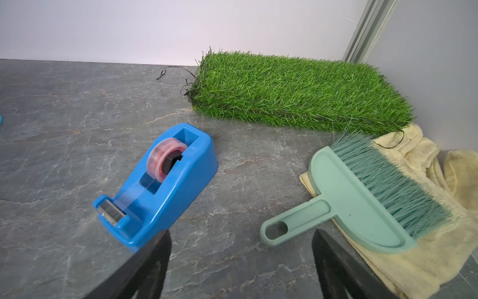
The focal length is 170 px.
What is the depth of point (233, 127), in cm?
26.5
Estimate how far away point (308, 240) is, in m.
0.167
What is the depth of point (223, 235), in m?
0.166
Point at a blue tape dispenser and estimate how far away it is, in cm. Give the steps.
Position in the image: (176, 167)
Edge pixels: (138, 163), (185, 209)
Size in the image = sqrt((185 - 138)^2 + (209 - 163)^2) = 66 px
Physical size: about 6.4 cm
Depth = focal length * physical size / size in the image = 170 * 6.4 / 66 = 16.5 cm
